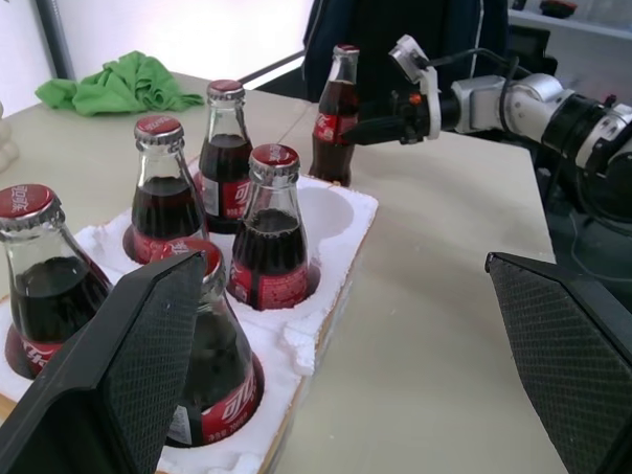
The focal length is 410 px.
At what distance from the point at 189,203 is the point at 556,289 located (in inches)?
9.53

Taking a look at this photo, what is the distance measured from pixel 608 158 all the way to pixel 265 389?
1.171 feet

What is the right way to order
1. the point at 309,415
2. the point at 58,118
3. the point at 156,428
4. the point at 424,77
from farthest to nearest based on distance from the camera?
the point at 58,118 > the point at 424,77 > the point at 309,415 > the point at 156,428

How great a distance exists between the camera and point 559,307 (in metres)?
0.076

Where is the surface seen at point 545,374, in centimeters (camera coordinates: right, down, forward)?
(4.4, 2.6, 7.9)

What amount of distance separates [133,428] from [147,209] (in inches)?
8.87

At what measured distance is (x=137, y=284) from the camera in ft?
0.245

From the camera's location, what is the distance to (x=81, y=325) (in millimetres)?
207

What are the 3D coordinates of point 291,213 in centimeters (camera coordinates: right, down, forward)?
(-1.5, -1.4, 25.2)

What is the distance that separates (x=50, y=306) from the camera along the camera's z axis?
0.197 meters

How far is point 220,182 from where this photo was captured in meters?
0.336

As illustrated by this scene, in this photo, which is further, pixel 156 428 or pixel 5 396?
pixel 5 396

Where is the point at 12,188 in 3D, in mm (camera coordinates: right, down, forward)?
(-140, -22, 187)

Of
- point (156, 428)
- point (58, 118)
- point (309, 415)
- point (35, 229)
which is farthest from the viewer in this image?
point (58, 118)

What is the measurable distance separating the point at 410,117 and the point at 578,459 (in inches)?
15.89

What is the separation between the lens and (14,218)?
6.88 inches

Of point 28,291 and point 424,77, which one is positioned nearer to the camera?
point 28,291

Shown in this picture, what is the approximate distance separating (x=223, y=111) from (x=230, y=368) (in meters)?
0.198

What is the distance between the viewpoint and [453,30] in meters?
0.810

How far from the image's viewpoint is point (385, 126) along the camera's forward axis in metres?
0.447

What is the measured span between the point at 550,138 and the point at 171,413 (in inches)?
17.28

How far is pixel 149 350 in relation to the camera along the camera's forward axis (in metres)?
0.069

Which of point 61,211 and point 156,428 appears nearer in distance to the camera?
point 156,428
